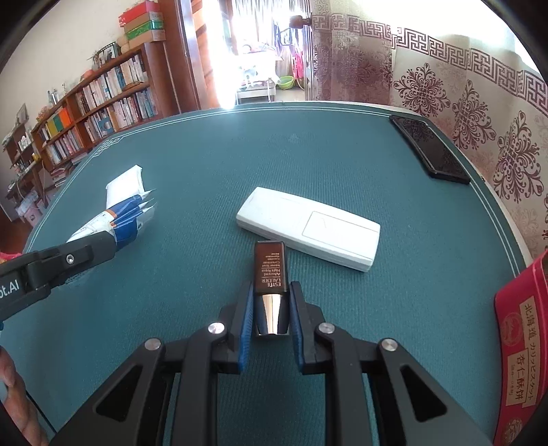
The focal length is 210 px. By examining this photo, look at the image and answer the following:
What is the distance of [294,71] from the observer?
3201mm

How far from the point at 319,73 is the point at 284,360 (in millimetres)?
588

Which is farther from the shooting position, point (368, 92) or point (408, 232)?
point (368, 92)

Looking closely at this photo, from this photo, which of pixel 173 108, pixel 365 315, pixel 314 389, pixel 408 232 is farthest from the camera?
pixel 173 108

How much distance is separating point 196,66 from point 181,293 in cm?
155.1

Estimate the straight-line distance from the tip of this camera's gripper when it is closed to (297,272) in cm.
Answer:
2.3

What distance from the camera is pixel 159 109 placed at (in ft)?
3.208

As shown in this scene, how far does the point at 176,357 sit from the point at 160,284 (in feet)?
0.300

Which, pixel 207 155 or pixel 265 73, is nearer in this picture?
pixel 207 155

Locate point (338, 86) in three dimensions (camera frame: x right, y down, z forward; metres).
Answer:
(0.164, -0.357, 0.394)

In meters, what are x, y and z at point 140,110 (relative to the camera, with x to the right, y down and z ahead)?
(-0.836, -0.806, 0.999)

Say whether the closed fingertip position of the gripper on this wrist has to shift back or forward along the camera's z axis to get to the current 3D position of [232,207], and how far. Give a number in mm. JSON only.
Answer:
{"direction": "forward", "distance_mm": 51}

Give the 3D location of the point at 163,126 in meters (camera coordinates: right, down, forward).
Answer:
(-0.209, -0.214, 0.335)

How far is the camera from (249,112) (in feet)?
1.024

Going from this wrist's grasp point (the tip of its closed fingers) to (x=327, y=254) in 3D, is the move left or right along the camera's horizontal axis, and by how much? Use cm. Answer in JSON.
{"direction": "right", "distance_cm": 3.6}

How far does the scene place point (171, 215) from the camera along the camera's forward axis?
0.182 metres

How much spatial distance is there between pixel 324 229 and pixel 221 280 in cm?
7.8

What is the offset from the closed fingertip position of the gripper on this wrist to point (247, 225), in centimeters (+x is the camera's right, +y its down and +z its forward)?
(-1.8, -4.4, 2.4)

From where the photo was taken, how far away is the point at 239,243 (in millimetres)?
157

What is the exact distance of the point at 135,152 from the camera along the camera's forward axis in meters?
0.284

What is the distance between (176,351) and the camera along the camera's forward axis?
0.066 meters

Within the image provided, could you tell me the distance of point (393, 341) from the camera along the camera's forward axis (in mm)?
65

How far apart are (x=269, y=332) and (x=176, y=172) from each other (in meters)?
0.209

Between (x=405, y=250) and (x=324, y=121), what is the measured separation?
22.6 cm

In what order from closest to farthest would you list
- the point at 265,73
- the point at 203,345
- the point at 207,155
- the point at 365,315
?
the point at 203,345 → the point at 365,315 → the point at 207,155 → the point at 265,73

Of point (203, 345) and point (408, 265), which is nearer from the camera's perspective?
point (203, 345)

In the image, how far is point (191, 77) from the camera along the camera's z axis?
1007 mm
